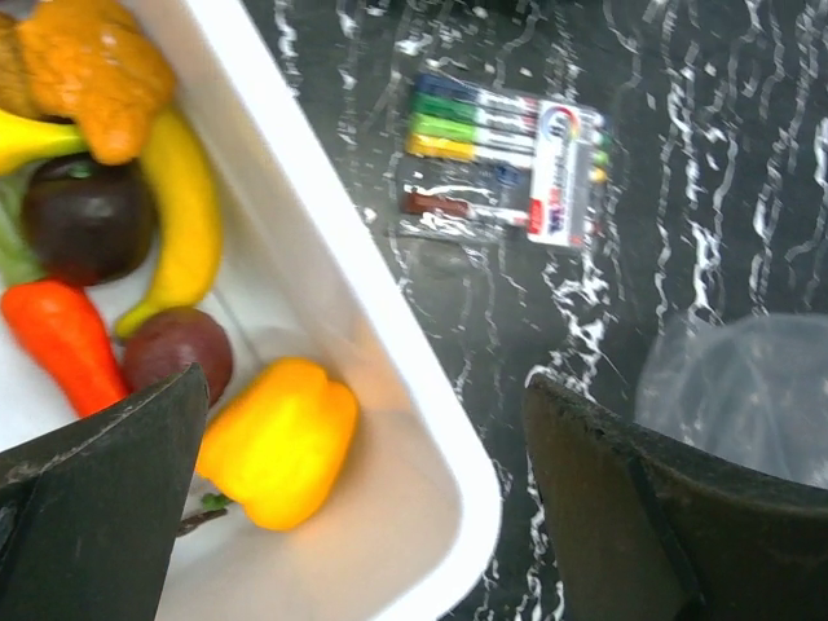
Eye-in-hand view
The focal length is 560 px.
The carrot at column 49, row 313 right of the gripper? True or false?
false
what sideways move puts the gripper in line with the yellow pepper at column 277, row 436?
left: 4.3cm
